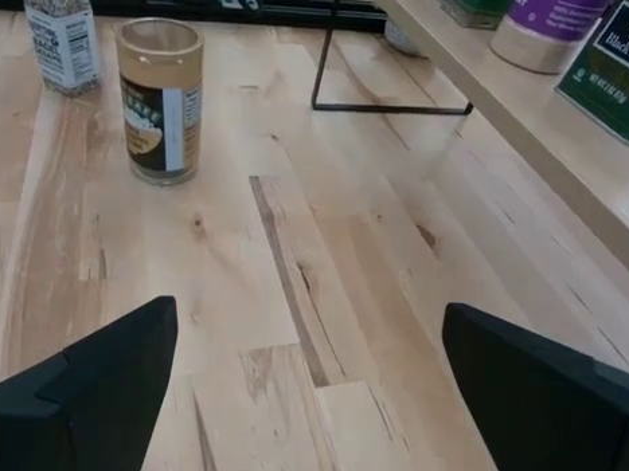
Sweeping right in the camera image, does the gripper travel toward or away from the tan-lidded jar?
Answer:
away from
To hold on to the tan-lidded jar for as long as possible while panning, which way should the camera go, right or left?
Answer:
left
